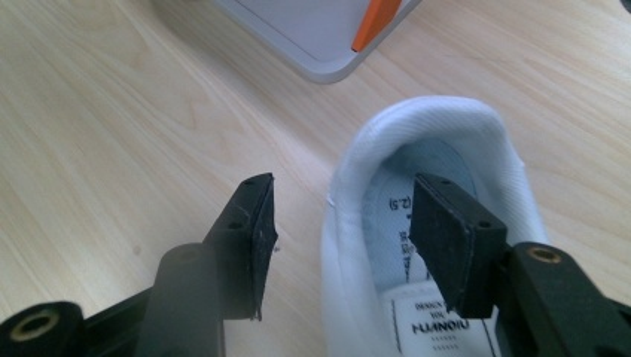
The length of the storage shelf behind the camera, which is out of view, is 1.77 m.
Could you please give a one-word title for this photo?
Gripping
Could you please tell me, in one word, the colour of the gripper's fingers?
Black
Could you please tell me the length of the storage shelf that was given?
The storage shelf is 1.77 m long.
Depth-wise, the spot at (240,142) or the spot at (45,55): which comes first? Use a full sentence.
Of the two, the spot at (240,142) and the spot at (45,55), the one nearest the camera is the spot at (240,142).
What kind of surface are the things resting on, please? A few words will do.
A light wood-grain surface
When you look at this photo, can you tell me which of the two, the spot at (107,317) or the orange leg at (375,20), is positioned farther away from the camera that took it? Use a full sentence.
Out of the spot at (107,317) and the orange leg at (375,20), the one further from the camera is the orange leg at (375,20).
